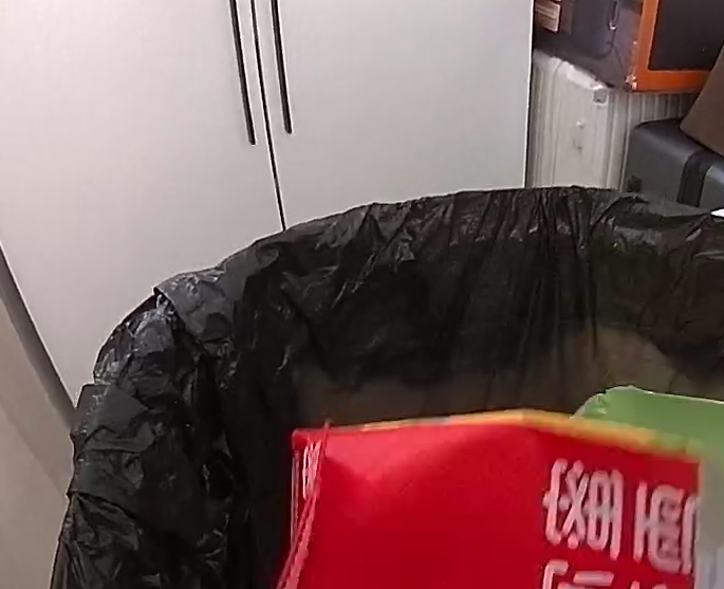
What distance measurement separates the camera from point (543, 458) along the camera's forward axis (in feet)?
0.331

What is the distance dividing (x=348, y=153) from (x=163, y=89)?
35.3cm

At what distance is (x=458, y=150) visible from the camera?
1221 millimetres

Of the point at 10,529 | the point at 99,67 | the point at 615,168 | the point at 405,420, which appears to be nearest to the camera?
the point at 405,420

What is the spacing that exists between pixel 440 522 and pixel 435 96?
44.30 inches

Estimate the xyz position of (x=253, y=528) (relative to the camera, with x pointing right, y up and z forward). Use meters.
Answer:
(-0.034, -0.067, 0.183)

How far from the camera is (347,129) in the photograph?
1.128 meters

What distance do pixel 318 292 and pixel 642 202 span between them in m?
0.106

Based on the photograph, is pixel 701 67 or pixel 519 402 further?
pixel 701 67

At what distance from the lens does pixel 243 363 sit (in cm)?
16.5

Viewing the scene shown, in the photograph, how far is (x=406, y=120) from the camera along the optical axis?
3.793 ft

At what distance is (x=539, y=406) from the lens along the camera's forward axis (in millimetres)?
241

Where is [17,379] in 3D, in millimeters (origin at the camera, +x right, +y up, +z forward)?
(-574, -104, 964)

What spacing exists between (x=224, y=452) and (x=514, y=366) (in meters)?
0.114

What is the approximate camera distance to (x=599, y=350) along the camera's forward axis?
0.228 meters

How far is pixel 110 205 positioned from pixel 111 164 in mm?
73

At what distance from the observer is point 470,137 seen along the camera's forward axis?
1.216m

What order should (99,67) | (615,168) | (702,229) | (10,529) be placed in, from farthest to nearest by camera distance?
(615,168), (99,67), (10,529), (702,229)

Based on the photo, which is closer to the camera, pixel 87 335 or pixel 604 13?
pixel 604 13

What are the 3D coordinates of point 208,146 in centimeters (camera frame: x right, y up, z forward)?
(-26.1, 25.4, 106.2)

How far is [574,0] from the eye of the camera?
1028 mm

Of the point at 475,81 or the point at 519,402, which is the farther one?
the point at 475,81

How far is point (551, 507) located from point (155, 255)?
1.112 m
